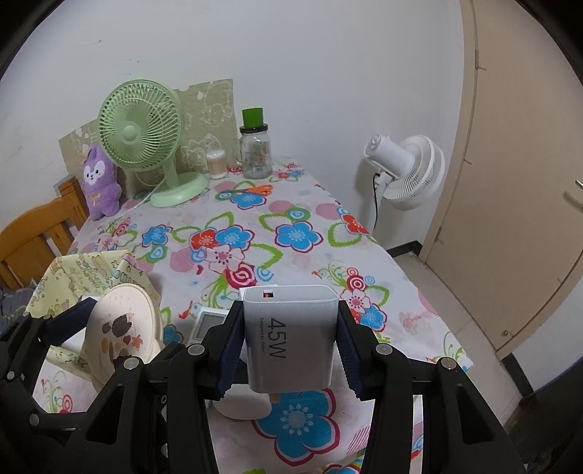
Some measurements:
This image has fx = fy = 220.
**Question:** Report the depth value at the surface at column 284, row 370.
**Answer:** 102 mm

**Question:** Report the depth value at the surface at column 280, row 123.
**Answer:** 615 mm

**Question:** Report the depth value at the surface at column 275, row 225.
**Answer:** 403 mm

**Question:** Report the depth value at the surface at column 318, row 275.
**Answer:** 313 mm

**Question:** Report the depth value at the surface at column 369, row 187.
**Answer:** 888 mm

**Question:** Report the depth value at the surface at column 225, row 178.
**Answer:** 582 mm

